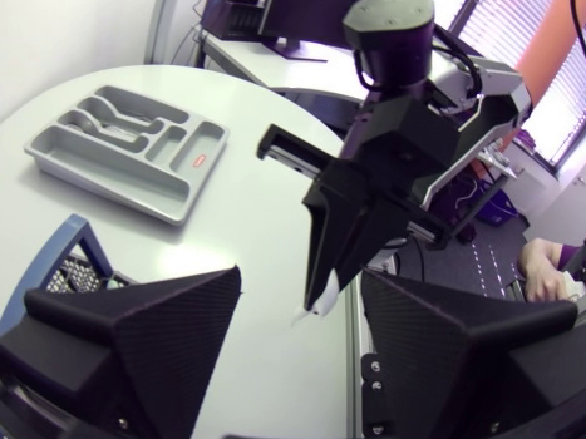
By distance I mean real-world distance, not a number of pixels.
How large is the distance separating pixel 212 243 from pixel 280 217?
141 millimetres

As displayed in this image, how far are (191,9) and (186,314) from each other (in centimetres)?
158.6

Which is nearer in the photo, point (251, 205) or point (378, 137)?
point (378, 137)

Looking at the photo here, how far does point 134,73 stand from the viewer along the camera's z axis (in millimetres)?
689

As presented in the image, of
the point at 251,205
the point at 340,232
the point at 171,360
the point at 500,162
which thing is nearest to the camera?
the point at 171,360

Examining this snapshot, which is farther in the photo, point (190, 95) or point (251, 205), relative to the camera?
point (190, 95)

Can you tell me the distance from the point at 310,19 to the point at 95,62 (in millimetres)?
953

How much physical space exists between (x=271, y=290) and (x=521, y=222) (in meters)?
3.775

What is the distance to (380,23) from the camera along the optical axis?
0.467 ft

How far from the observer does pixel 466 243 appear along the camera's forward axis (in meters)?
1.967

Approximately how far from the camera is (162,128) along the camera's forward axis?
511mm

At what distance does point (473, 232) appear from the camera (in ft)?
6.468

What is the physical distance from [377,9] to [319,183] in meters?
0.128

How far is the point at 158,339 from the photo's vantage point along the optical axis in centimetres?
5.5

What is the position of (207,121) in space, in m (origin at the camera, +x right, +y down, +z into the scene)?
(-0.189, -0.212, 0.576)

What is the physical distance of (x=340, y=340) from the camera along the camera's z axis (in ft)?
1.298

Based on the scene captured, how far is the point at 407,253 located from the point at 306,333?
57.11 inches

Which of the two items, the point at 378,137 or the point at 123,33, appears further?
the point at 123,33

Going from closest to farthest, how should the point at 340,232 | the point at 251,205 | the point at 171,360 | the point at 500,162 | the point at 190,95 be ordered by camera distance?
the point at 171,360, the point at 340,232, the point at 251,205, the point at 190,95, the point at 500,162

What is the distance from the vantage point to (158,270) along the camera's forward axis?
370 mm

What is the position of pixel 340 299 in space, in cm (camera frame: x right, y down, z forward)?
(7.6, 13.0, 44.6)

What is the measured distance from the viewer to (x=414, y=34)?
138mm

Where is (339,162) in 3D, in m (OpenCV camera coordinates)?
(0.031, -0.038, 0.184)
